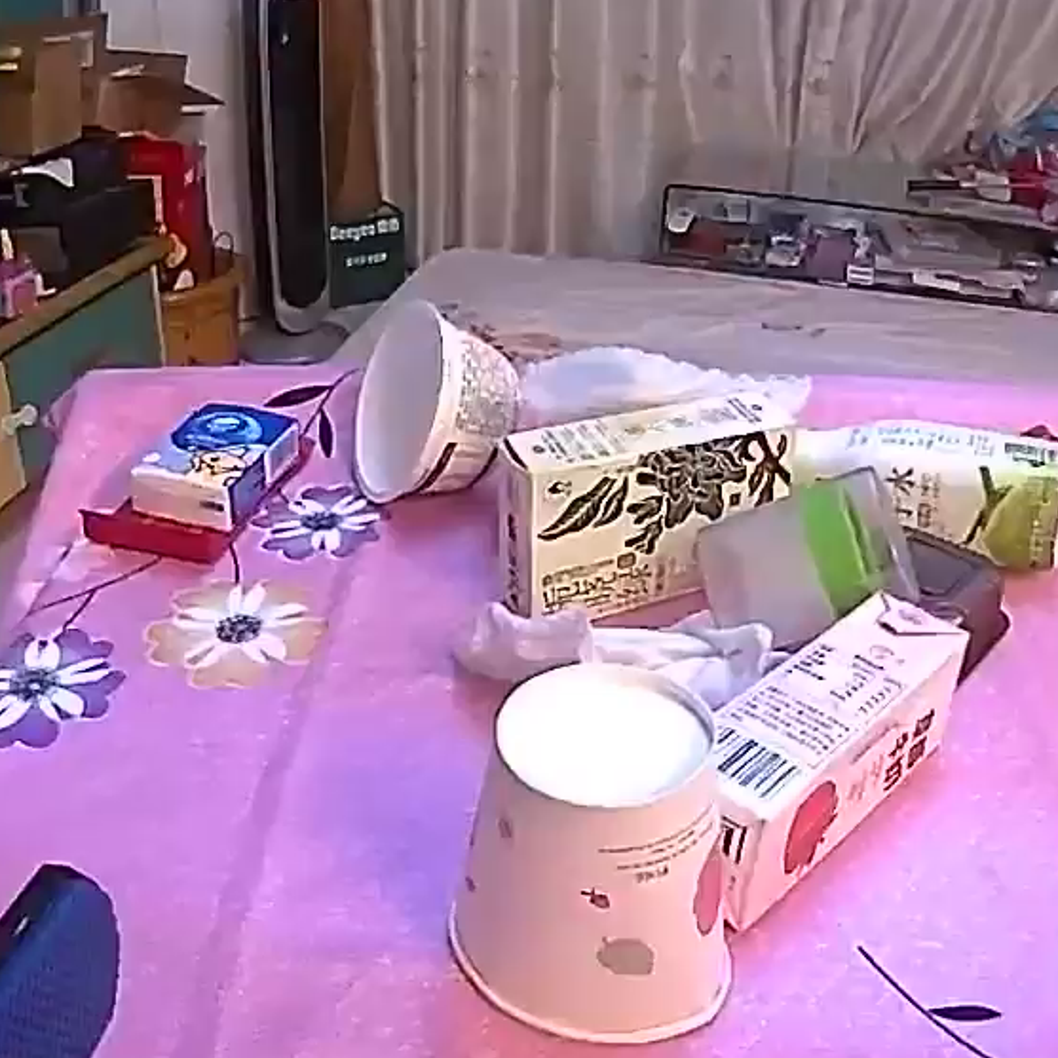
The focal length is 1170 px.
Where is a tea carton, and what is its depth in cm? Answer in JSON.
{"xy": [646, 500], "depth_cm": 44.7}
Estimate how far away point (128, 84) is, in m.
2.119
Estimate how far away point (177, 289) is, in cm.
232.7
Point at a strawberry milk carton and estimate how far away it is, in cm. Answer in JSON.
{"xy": [836, 747], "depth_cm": 32.7}
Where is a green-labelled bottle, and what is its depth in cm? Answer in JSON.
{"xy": [969, 491], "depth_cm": 48.1}
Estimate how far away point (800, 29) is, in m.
2.729
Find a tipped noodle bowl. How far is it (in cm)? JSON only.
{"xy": [432, 405], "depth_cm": 50.3}
